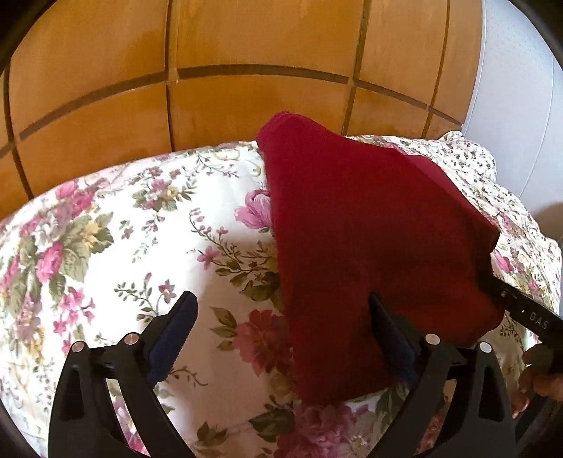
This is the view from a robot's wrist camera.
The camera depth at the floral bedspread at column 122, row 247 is 160 mm.
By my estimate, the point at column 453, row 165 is 490 mm from the camera.
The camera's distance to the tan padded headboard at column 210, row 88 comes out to 304 mm.
